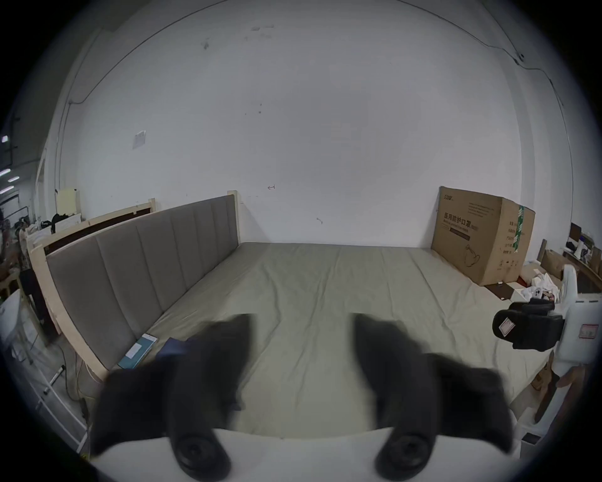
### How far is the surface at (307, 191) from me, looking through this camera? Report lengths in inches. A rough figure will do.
46 in

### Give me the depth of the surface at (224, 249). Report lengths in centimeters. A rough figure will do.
100 cm

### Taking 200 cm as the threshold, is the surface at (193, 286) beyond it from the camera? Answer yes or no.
no

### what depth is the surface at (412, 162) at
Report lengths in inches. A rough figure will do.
40 in

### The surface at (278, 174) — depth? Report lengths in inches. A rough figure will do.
45 in

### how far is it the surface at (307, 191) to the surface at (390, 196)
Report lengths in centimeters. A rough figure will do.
58 cm

